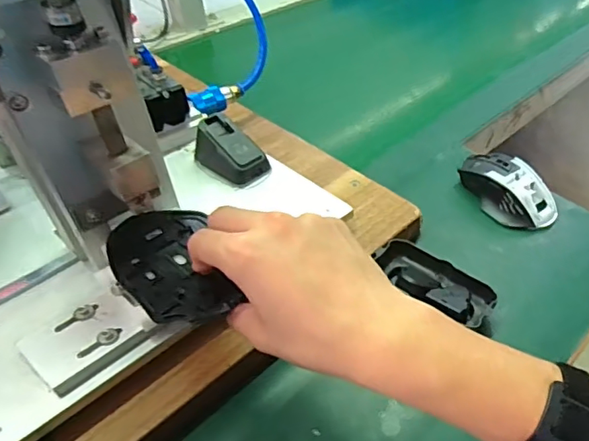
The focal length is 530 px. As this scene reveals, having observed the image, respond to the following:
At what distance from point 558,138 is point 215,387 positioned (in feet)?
3.517

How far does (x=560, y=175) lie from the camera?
46.54 inches

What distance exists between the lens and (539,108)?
722mm

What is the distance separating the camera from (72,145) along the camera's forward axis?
0.362 m

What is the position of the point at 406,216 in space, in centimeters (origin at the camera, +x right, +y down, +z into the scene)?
(10.9, -0.3, 49.4)

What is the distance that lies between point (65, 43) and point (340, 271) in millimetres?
181

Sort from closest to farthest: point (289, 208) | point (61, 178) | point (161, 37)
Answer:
point (61, 178)
point (289, 208)
point (161, 37)

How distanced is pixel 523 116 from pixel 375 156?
23.2cm

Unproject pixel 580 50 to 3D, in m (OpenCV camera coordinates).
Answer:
(0.454, -0.272, 0.779)

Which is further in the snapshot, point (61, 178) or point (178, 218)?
point (178, 218)

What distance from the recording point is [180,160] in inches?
21.45

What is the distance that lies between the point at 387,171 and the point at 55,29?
0.381 metres

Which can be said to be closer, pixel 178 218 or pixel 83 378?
pixel 83 378

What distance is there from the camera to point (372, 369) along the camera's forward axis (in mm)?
270

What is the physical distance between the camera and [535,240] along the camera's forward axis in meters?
0.493

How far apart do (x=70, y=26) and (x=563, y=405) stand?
12.37 inches

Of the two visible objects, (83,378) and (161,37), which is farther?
(161,37)

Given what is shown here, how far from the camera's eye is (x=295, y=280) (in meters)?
0.287

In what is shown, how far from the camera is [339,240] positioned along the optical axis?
308 millimetres

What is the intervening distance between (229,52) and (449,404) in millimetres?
776

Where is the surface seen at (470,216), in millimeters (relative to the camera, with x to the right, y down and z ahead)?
(185, -4, 529)

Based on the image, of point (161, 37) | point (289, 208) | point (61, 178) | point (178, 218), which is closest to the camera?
point (61, 178)

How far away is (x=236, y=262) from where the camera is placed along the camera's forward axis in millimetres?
302
